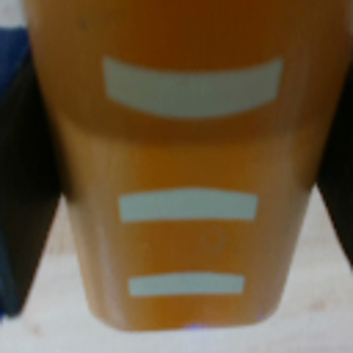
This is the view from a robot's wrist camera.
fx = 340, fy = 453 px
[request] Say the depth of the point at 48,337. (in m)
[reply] Approximately 0.134 metres.
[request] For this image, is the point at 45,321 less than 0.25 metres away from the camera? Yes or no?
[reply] yes
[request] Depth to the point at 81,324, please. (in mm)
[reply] Roughly 130 millimetres from the viewpoint.
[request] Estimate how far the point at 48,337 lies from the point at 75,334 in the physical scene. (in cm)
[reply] That's roughly 1.1 centimetres.
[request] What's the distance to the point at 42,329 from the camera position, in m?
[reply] 0.131 metres.
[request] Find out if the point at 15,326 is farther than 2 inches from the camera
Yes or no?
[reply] yes
